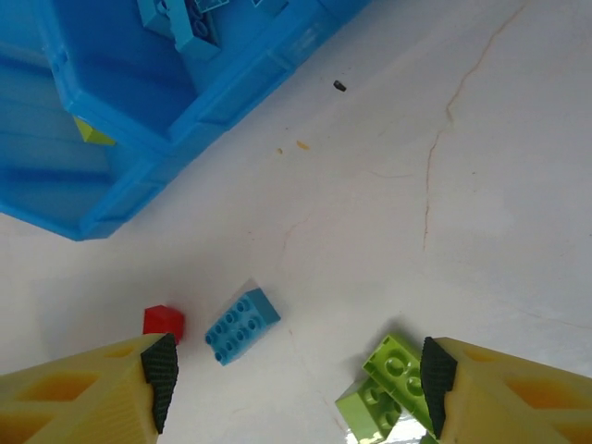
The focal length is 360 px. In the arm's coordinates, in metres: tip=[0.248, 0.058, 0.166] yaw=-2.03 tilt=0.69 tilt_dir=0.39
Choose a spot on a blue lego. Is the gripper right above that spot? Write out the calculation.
Blue lego: at (252, 316)
Spot straight below the gripper: (431, 270)
Offset right in the picture ≈ -0.127 m
Offset up in the picture ≈ -0.045 m
Picture right, in the arm's axes = (cos(yaw), sin(yaw)) = (cos(-2.03), sin(-2.03)) = (-0.443, -0.896)
Picture up, in the arm's axes = (-sin(yaw), cos(yaw)) = (0.896, -0.443)
Move = offset right × picture right + offset up × picture up = -0.127 × (-0.443, -0.896) + (-0.045) × (0.896, -0.443) = (0.016, 0.134) m
New position = tip + move = (0.248, 0.058) + (0.016, 0.134) = (0.264, 0.192) m
Length of the move = √(0.016² + 0.134²) = 0.135 m
Lined up (within 0.02 m)? 0.135 ≥ 0.02, so no
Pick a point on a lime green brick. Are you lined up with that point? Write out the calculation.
Lime green brick: at (368, 411)
Spot straight below the gripper: (431, 270)
Offset right in the picture ≈ -0.028 m
Offset up in the picture ≈ -0.084 m
Picture right, in the arm's axes = (cos(yaw), sin(yaw)) = (cos(-2.03), sin(-2.03)) = (-0.443, -0.896)
Picture up, in the arm's axes = (-sin(yaw), cos(yaw)) = (0.896, -0.443)
Move = offset right × picture right + offset up × picture up = -0.028 × (-0.443, -0.896) + (-0.084) × (0.896, -0.443) = (-0.063, 0.062) m
New position = tip + move = (0.248, 0.058) + (-0.063, 0.062) = (0.185, 0.120) m
Length of the move = √((-0.063)² + 0.062²) = 0.088 m
Lined up (within 0.02 m)? 0.088 ≥ 0.02, so no
